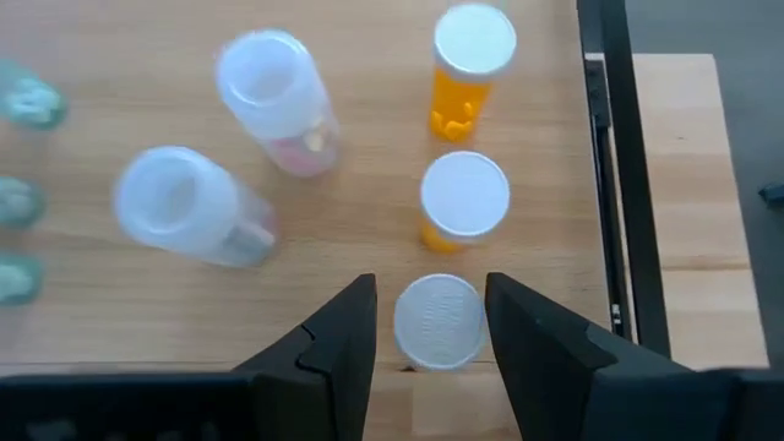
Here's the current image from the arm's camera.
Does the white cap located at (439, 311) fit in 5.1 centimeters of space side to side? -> yes
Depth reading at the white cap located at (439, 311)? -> 10.5 centimeters
